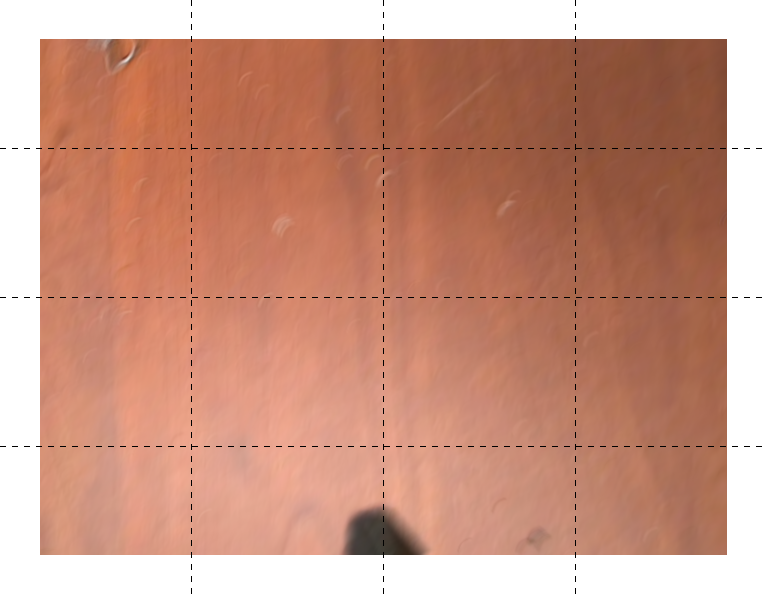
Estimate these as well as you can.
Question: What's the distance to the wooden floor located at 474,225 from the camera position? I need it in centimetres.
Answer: 26.5

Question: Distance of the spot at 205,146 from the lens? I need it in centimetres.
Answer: 27.8

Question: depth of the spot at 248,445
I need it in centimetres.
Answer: 28.6

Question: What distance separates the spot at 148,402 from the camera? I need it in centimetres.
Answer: 29.3

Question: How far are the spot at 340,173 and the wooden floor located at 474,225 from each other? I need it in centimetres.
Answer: 5.5

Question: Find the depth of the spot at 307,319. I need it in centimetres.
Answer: 27.8

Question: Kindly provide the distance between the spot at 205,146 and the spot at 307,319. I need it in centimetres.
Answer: 8.6

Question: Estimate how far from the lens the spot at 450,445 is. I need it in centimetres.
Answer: 27.3

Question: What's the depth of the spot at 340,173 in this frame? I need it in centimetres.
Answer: 27.1

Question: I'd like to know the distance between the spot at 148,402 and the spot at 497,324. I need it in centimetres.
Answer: 15.7

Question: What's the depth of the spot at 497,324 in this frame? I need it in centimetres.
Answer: 26.7

